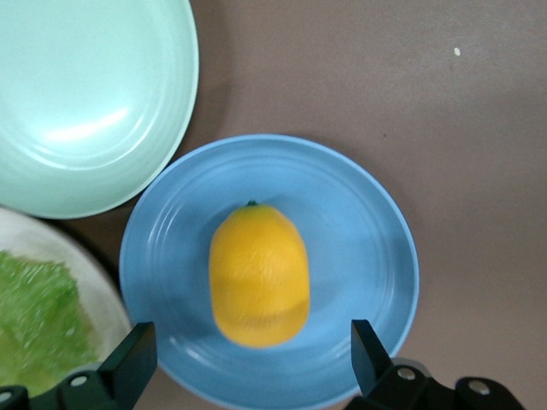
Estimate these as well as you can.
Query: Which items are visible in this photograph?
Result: The photograph shows a lemon, a blue plate, a pale green plate, a whitish plate holding something leafy green, and parts of a black gripper.
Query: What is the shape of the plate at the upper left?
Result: The plate at the upper left is round, although part of it lies outside the frame.
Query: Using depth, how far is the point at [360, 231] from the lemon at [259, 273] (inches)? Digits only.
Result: 3.0
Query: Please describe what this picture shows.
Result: The picture shows a yellow lemon resting on a blue plate on a brownish-grey surface, with two other plates partly in view on the left and black gripper fingers along the bottom edge.
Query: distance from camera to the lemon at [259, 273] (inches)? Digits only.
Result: 6.9
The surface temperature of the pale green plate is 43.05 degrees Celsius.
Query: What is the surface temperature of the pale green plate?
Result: 43.05 degrees Celsius
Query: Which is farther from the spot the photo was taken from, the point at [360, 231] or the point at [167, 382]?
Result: point at [167, 382]
